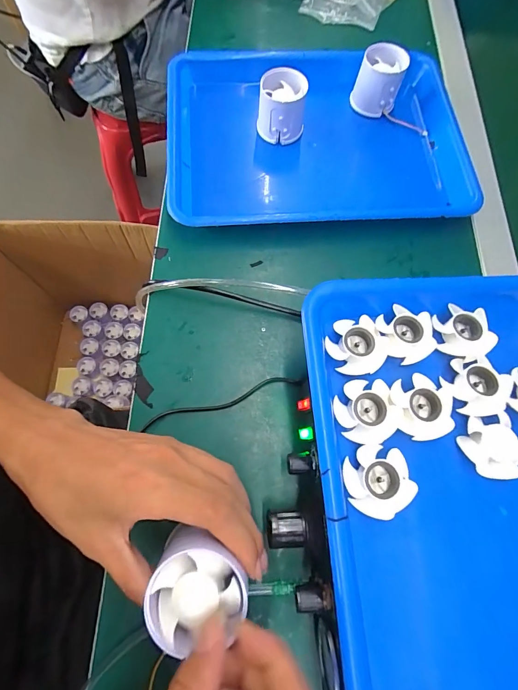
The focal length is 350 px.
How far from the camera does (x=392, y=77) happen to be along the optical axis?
1.302ft

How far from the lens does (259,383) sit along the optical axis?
32.4 centimetres

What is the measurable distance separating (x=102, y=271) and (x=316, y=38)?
26.29 inches

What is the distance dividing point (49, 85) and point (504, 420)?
38.83 inches

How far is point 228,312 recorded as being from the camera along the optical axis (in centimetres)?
34.5

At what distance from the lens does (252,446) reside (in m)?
0.306

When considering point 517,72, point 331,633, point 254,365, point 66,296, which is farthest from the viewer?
point 66,296

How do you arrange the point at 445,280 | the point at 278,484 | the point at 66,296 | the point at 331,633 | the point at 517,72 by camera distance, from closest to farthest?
the point at 331,633 → the point at 445,280 → the point at 278,484 → the point at 517,72 → the point at 66,296

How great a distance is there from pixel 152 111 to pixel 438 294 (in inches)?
30.74

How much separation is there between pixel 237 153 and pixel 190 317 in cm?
22.0

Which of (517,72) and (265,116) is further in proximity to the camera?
(517,72)

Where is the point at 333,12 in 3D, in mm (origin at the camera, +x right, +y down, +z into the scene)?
(107, -475, 495)

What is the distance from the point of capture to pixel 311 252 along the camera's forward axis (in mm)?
378

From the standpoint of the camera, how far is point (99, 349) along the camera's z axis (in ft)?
3.318

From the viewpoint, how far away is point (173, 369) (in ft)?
1.075

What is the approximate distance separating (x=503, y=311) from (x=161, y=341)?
29.5cm

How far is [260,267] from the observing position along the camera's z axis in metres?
0.368

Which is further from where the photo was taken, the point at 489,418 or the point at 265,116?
the point at 265,116

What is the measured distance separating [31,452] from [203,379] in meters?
0.148

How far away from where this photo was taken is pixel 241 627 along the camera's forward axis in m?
0.168

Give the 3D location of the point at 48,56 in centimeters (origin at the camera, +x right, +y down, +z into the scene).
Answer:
(-41.1, -56.2, 67.1)

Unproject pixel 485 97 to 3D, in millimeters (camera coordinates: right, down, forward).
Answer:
(531, -581, 819)
